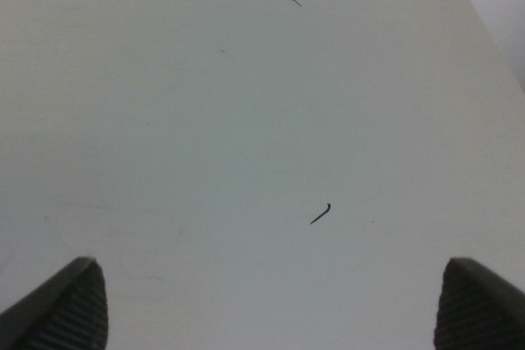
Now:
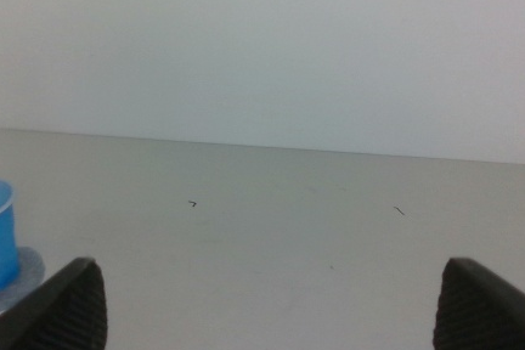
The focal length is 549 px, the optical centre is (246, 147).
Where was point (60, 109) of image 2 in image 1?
out of view
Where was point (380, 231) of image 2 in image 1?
[279, 20]
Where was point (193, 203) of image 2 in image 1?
out of view
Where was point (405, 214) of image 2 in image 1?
[305, 6]
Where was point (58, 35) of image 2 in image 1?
out of view
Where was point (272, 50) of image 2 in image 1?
out of view
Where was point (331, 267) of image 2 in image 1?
[224, 51]
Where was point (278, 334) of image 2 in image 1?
[164, 109]
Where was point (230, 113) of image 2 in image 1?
out of view
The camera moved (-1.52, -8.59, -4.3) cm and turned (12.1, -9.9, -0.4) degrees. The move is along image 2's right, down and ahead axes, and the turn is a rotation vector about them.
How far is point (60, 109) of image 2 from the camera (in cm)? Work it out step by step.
Match in image 1: out of view, so can't triangulate
Depth by eye ~ 66.5 cm
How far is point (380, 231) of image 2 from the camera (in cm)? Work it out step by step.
Match in image 1: (279, 20)
Lens distortion: small
Corrected for the turn = (279, 20) rotated by (-12.1, 9.9, 0.4) degrees = (375, 137)
Disparity in y = 137 - 231 = -94 px
Pixels from centre = 137 - 147 = -10 px
Depth = (focal length * move down - pixels from centre * move ahead) / disparity = (549 * (-8.59) - (-10) * (-4.3)) / (-94) = (-4715.91 - 43) / (-94) = -4758.91 / (-94) = 50.6 cm
